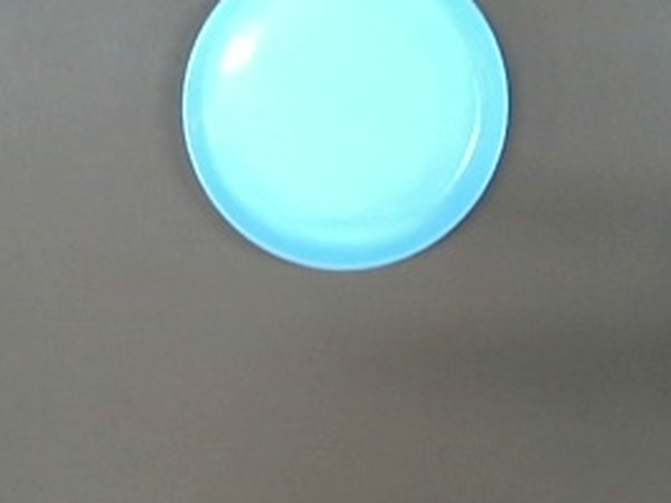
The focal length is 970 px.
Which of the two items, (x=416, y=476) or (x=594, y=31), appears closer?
(x=594, y=31)

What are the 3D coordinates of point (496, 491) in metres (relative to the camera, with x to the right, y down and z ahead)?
(0.100, 0.149, 0.610)

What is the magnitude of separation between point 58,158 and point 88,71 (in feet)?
0.181

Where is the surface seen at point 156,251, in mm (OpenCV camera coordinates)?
(-109, 0, 583)

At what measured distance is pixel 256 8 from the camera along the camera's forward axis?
554mm

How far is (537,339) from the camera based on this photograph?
1.953ft

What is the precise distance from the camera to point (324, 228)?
1.888 feet

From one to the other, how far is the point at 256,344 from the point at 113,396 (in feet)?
0.312

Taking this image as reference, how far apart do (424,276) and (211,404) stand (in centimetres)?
15.2

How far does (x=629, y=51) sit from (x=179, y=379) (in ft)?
1.086

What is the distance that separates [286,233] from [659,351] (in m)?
0.237

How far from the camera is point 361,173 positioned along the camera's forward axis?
57.3cm

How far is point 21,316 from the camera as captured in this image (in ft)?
1.925

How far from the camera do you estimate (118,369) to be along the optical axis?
23.34 inches

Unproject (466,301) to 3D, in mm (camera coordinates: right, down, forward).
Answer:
(78, 30, 591)

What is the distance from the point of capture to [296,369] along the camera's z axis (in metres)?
0.595

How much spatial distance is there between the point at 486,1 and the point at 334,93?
0.337 ft

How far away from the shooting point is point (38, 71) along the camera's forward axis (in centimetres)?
56.5

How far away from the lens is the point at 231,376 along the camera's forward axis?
595 mm
